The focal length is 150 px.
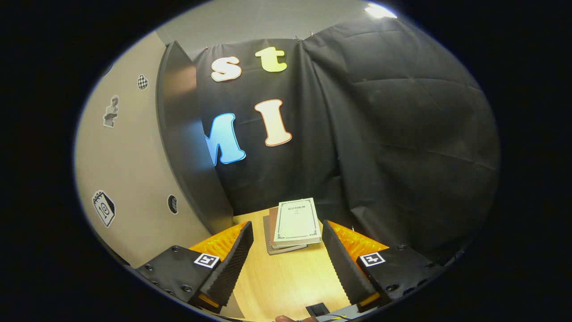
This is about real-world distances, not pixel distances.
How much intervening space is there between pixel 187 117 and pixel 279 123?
549mm

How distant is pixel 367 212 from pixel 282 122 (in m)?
0.790

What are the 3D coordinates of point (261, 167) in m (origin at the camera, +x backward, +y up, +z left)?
(-0.832, -0.021, 0.145)

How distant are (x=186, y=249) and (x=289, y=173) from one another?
829mm

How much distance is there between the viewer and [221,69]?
638 millimetres

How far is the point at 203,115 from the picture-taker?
0.655 metres

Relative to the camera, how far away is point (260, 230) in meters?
0.631

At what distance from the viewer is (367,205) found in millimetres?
684

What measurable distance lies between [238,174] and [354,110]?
76.5 cm

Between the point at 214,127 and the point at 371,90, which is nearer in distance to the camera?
the point at 371,90

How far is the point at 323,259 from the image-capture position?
0.409 metres

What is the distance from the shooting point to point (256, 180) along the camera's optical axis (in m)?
0.832

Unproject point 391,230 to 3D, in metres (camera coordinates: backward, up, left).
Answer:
(-0.545, -0.416, -0.586)

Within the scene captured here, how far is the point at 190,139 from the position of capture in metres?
0.387

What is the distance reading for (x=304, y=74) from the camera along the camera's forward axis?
781 millimetres

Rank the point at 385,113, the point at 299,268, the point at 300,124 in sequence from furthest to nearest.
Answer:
the point at 300,124 → the point at 385,113 → the point at 299,268

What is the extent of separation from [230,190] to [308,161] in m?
0.518

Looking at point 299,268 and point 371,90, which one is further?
point 371,90

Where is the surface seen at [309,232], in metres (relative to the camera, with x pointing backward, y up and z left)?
(-0.432, -0.263, -0.081)

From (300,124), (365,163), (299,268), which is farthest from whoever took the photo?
(300,124)

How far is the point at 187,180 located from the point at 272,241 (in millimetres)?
403

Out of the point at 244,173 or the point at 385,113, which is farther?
the point at 244,173

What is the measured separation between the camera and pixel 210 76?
61.5 centimetres
